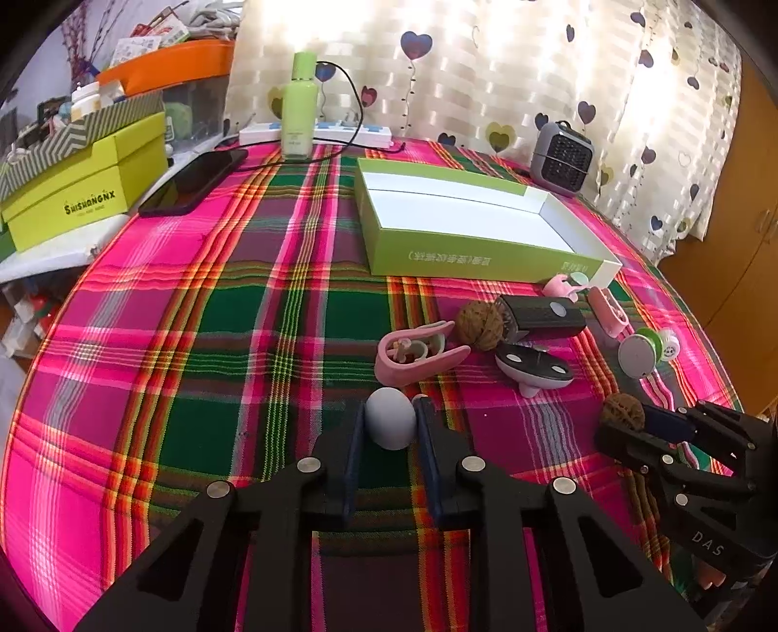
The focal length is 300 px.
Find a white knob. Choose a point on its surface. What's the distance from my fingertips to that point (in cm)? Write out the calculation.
Where the fingertips would meet: at (388, 409), depth ≈ 13.1 cm
White knob: at (390, 424), depth ≈ 11.0 cm
Ahead = object depth - fingertip depth = 11.0 - 13.1 = -2.1 cm
Right of the fingertips ≈ 0.1 cm
Down from the fingertips ≈ 0.1 cm
Total distance = √(ahead² + right² + down²) = √((-2.1)² + 0.1² + 0.1²) = 2.1 cm
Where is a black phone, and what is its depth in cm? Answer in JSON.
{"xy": [195, 183], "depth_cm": 24.7}
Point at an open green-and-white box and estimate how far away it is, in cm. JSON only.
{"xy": [467, 258], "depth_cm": 19.1}
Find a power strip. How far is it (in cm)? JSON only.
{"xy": [341, 134], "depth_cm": 39.7}
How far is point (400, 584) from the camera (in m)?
0.083
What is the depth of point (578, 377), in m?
0.165
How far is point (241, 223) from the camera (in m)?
0.218
